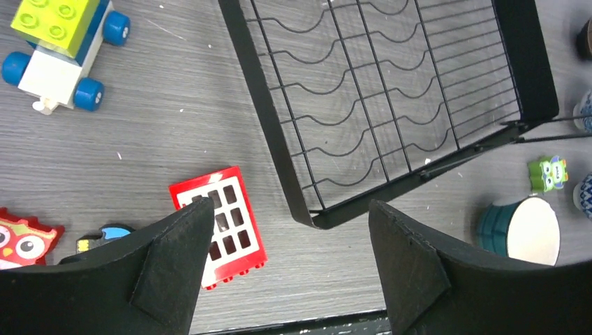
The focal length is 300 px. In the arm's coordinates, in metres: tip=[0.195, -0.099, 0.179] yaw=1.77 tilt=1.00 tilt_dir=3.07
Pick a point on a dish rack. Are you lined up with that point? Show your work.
Dish rack: at (397, 85)
Spot straight below the gripper: (234, 198)
Gap right in the picture: about 0.216 m
Gap up in the picture: about 0.145 m
Picture right, in the arm's axes = (cos(yaw), sin(yaw)) = (cos(1.77), sin(1.77)) = (-0.198, 0.980)
Picture up, in the arm's axes = (-sin(yaw), cos(yaw)) = (-0.980, -0.198)
Move = gap right * picture right + gap up * picture up = 0.216 * (-0.198, 0.980) + 0.145 * (-0.980, -0.198) = (-0.185, 0.183) m
Goal = tip + move = (0.195, -0.099) + (-0.185, 0.183) = (0.010, 0.084) m
Distance to move = sqrt((-0.185)^2 + 0.183^2) = 0.260 m
Lined up (within 0.02 m)? 0.260 >= 0.02, so no
